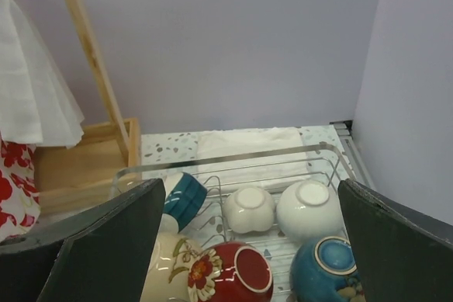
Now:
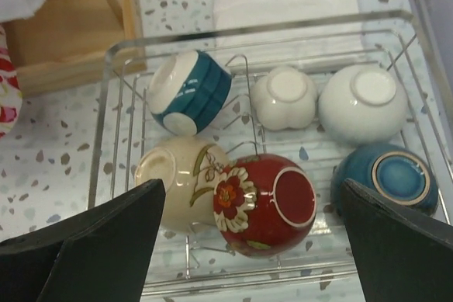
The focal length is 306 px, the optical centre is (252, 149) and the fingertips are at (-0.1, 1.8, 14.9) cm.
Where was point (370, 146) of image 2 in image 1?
[315, 237]
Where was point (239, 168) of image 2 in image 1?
[209, 250]
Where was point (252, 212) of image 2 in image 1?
[218, 280]
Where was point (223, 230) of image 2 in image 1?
[195, 301]
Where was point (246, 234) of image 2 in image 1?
[213, 301]
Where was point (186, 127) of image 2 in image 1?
[170, 226]
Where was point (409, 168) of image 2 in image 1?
[343, 248]
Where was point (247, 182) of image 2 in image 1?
[215, 257]
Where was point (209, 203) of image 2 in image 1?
[185, 282]
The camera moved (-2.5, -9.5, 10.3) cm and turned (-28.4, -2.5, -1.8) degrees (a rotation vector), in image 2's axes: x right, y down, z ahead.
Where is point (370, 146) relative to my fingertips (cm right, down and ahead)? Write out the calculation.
Match in image 1: (315, 237)
Lens distortion: small
Corrected for the turn = (315, 237) rotated by (28.4, 2.5, 1.8) degrees = (328, 84)
Parallax in y = 84 − 146 = -62 px
Pixels from centre = 84 − 149 = -65 px
Depth = (focal length × move down − pixels from centre × move ahead) ÷ parallax = (306 × (-9.5) − (-65) × 10.3) ÷ (-62) = (-2907 − (-669.5)) ÷ (-62) = -2237.5 ÷ (-62) = 36.1 cm
Right of the camera = (x − centre x) × depth ÷ focal length = (370 − 252) × 36.1 ÷ 306 = 13.9 cm
Down from the camera = (y − centre y) × depth ÷ focal length = (146 − 149) × 36.1 ÷ 306 = -0.4 cm
From the fingertips = (right, down, depth) − fingertips = (13.9, -0.4, 36.1) − (-0.1, 1.8, 14.9) = (14.0, -2.2, 21.2) cm
Between the fingers? no
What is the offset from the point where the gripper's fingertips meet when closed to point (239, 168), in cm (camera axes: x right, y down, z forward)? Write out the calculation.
Match in image 1: (209, 250)
Lens distortion: small
Corrected for the turn = (209, 250) rotated by (28.4, 2.5, 1.8) degrees = (223, 93)
Parallax in y = 93 − 168 = -75 px
Pixels from centre = 93 − 149 = -56 px
Depth = (focal length × move down − pixels from centre × move ahead) ÷ parallax = (306 × (-9.5) − (-56) × 10.3) ÷ (-75) = (-2907 − (-576.8)) ÷ (-75) = -2330.2 ÷ (-75) = 31.1 cm
Right of the camera = (x − centre x) × depth ÷ focal length = (239 − 252) × 31.1 ÷ 306 = -1.3 cm
Down from the camera = (y − centre y) × depth ÷ focal length = (168 − 149) × 31.1 ÷ 306 = 1.9 cm
From the fingertips = (right, down, depth) − fingertips = (-1.3, 1.9, 31.1) − (-0.1, 1.8, 14.9) = (-1.2, 0.1, 16.2) cm
Between the fingers? no
